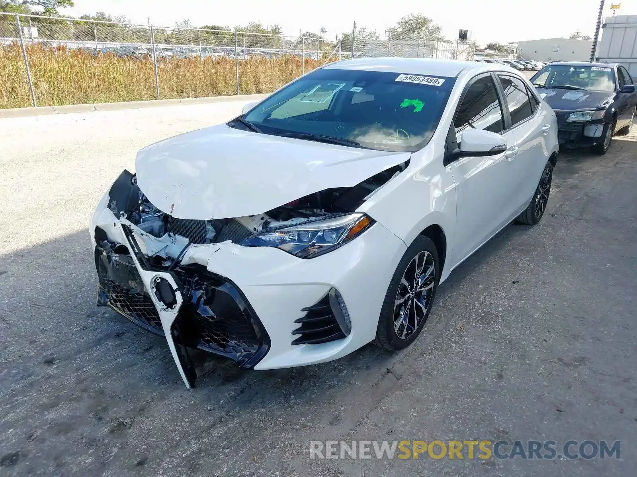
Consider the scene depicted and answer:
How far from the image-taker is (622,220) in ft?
18.7

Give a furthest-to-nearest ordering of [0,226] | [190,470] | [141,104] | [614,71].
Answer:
[141,104], [614,71], [0,226], [190,470]

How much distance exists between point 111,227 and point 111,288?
14.1 inches

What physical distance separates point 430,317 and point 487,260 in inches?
51.6

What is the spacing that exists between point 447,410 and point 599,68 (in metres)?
10.00

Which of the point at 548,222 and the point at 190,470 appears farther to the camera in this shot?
the point at 548,222

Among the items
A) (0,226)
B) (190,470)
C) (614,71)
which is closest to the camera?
(190,470)

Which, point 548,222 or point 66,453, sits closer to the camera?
point 66,453

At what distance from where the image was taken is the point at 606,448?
7.86 feet

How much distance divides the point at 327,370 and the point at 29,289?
7.78ft

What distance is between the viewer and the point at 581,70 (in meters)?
10.1

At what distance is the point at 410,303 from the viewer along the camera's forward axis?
3004mm

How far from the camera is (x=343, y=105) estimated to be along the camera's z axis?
369 centimetres

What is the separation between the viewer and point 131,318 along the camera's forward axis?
2789 mm

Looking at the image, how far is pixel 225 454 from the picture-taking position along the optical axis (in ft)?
7.53

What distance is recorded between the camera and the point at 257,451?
2.32 m

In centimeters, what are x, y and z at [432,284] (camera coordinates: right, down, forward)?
(74, 30, 320)

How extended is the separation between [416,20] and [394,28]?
3884 cm

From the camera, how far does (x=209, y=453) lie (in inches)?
90.4

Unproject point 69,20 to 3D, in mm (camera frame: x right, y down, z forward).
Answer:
(-7015, -6150, 13922)

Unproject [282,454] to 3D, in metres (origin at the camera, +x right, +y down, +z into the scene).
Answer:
(-0.17, 1.01, 2.31)

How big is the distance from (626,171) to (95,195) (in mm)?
8062

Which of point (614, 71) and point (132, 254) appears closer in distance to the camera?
point (132, 254)
